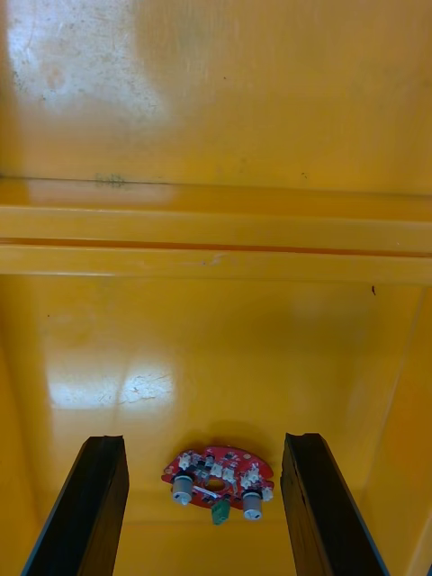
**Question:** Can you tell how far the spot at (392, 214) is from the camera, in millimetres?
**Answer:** 178 millimetres

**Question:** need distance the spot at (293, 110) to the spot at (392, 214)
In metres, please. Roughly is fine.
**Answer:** 0.08 metres

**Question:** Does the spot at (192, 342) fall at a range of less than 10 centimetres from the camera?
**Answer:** No

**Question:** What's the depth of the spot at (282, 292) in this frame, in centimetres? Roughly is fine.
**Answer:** 25 centimetres

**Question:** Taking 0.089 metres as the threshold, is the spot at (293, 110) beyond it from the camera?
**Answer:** Yes

